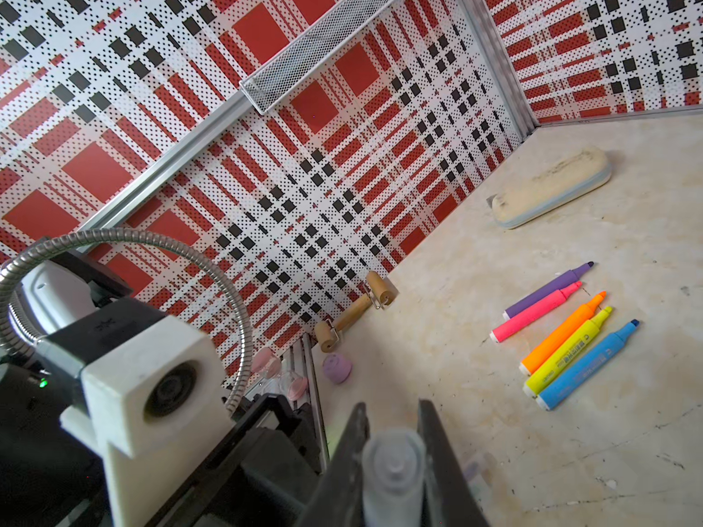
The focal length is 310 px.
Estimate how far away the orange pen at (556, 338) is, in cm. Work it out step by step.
Real size ≈ 12.5 cm
Opposite edges: (522, 372), (606, 292)
Size in pixels = √((606 - 522)² + (372 - 292)²) = 116 px
Depth = focal length · real size / size in pixels = 310 · 12.5 / 116 = 33.4 cm
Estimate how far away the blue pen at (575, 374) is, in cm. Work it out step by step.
Real size ≈ 12.2 cm
Opposite edges: (540, 406), (637, 321)
Size in pixels = √((637 - 540)² + (406 - 321)²) = 129 px
Depth = focal length · real size / size in pixels = 310 · 12.2 / 129 = 29.3 cm
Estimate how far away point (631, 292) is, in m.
0.328
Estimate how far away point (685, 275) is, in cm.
30.6
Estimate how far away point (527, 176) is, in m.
0.609
